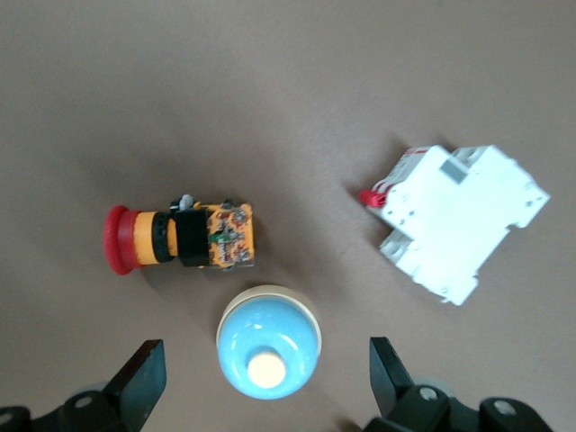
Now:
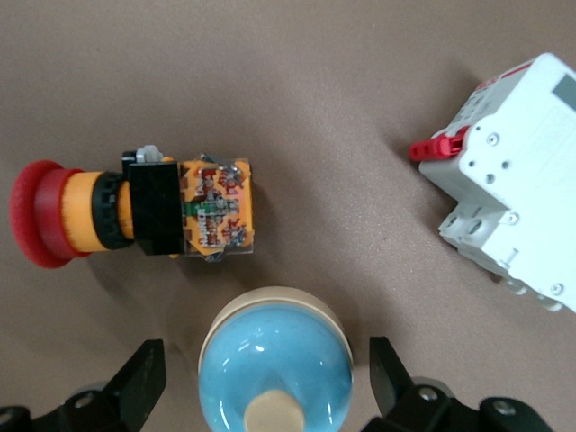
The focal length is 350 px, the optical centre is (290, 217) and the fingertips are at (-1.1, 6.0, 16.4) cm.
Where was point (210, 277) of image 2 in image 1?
[224, 279]
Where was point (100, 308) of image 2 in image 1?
[148, 299]
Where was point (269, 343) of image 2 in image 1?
[264, 323]
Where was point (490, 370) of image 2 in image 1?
[415, 341]
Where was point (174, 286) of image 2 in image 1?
[199, 285]
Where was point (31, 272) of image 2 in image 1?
[104, 277]
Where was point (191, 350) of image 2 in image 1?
[210, 328]
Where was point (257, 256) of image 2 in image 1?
[256, 265]
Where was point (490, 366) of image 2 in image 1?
[415, 339]
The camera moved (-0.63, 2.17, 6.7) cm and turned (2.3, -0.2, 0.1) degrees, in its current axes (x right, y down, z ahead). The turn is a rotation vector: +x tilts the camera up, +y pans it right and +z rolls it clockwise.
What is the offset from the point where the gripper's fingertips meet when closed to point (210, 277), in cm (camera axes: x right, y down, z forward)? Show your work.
Same point in image 1: (224, 279)
Lens distortion: small
Corrected for the turn = (224, 279) rotated by (-2.3, 0.2, -0.1) degrees = (225, 294)
Disparity in y = 294 − 277 = 17 px
Pixels from centre = 294 − 217 = 77 px
Depth = (focal length × move down − pixels from centre × move ahead) ÷ disparity = (350 × 2.17 − 77 × 6.7) ÷ 17 = (759.5 − 515.9) ÷ 17 = 243.6 ÷ 17 = 14.3 cm
Right of the camera = (x − centre x) × depth ÷ focal length = (210 − 290) × 14.3 ÷ 350 = -3.3 cm
Down from the camera = (y − centre y) × depth ÷ focal length = (277 − 217) × 14.3 ÷ 350 = 2.5 cm
From the fingertips = (right, down, depth) − fingertips = (-3.3, 2.5, 14.3) − (-1.1, 6.0, 16.4) = (-2.2, -3.5, -2.1) cm
Between the fingers? no
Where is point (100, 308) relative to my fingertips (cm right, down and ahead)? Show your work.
Same point in image 1: (148, 299)
Lens distortion: small
Corrected for the turn = (148, 299) rotated by (-2.3, 0.2, -0.1) degrees = (148, 314)
Disparity in x = 148 − 100 = 48 px
Pixels from centre = 148 − 290 = -142 px
Depth = (focal length × move right − pixels from centre × move ahead) ÷ disparity = (350 × (-0.63) − (-142) × 6.7) ÷ 48 = (-220.5 − (-951.4)) ÷ 48 = 730.9 ÷ 48 = 15.2 cm
Right of the camera = (x − centre x) × depth ÷ focal length = (100 − 290) × 15.2 ÷ 350 = -8.3 cm
Down from the camera = (y − centre y) × depth ÷ focal length = (308 − 217) × 15.2 ÷ 350 = 4.0 cm
From the fingertips = (right, down, depth) − fingertips = (-8.3, 4.0, 15.2) − (-1.1, 6.0, 16.4) = (-7.2, -2.0, -1.2) cm
Between the fingers? no
